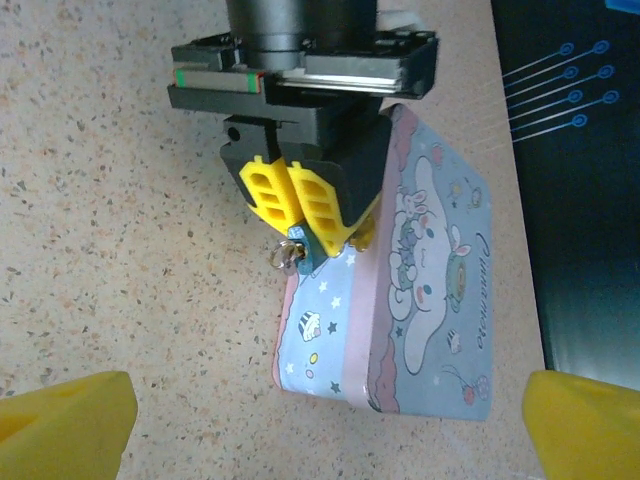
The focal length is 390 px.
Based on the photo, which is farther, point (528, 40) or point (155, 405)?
point (528, 40)

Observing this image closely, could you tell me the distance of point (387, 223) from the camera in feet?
0.67

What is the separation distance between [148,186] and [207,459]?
0.14 meters

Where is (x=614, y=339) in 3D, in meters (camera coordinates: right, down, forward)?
(0.383, 0.125, 0.506)

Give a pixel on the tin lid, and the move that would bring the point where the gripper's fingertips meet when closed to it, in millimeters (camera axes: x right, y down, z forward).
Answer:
[429,330], offset (59, 14, 127)

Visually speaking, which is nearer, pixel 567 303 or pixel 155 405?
pixel 155 405

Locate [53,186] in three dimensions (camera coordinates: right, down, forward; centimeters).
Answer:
(-11.7, -2.5, 16.9)

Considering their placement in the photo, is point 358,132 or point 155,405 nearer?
point 358,132

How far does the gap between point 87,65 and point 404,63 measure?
0.16m

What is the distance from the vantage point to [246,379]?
0.718 feet

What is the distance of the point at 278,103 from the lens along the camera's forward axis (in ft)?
0.46

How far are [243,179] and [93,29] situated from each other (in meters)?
0.11

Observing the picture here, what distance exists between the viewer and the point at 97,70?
189 millimetres

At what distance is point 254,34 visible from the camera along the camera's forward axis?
0.434 ft

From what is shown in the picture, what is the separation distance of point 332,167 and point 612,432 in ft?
0.36

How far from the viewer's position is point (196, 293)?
0.21 metres

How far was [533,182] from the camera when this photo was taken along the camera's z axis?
1.927 feet

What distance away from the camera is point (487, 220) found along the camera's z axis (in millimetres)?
292
